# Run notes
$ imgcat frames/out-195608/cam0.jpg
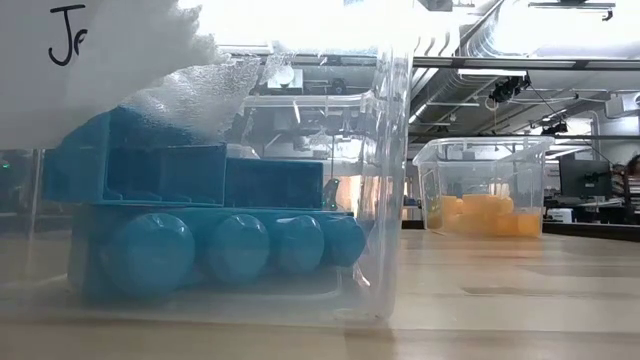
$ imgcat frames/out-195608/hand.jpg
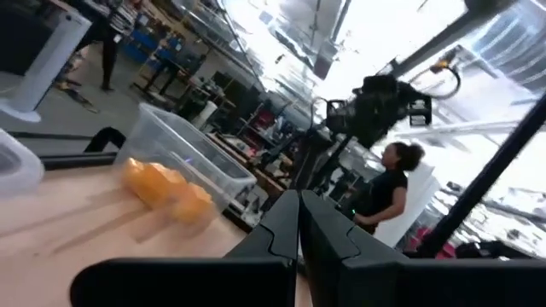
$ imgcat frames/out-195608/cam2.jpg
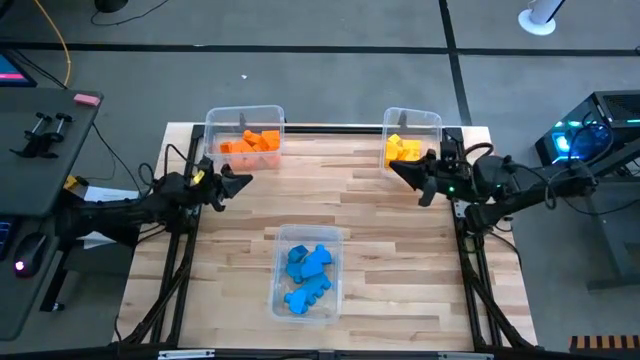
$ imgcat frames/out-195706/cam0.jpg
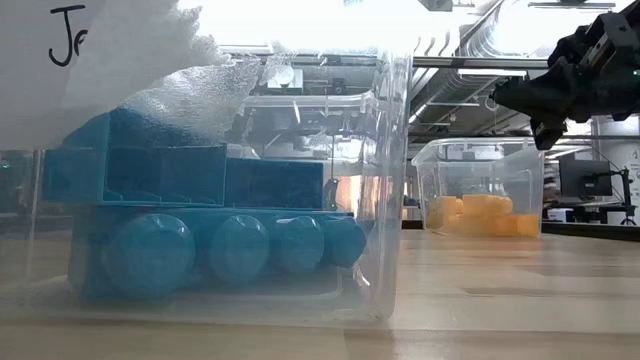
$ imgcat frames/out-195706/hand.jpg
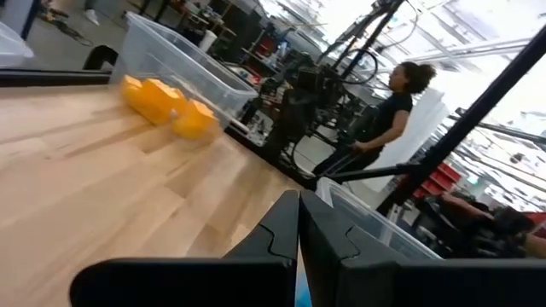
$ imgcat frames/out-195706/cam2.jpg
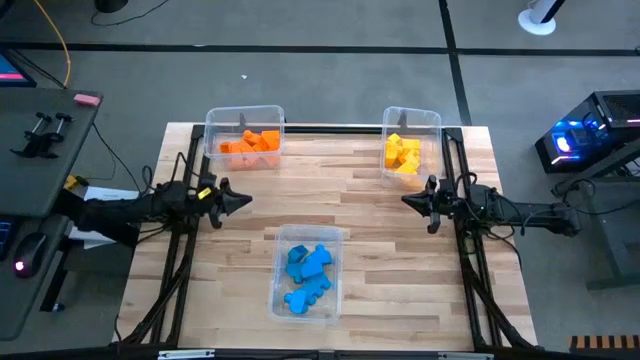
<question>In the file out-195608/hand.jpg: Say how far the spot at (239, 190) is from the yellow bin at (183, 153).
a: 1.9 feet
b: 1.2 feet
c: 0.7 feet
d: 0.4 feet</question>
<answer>d</answer>
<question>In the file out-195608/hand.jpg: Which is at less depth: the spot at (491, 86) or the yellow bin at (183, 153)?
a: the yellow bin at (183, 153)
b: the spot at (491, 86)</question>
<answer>a</answer>
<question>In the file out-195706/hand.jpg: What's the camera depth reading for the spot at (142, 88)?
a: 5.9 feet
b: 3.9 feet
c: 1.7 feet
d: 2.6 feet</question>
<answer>c</answer>
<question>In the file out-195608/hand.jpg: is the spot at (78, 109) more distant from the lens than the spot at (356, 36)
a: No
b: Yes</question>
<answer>a</answer>
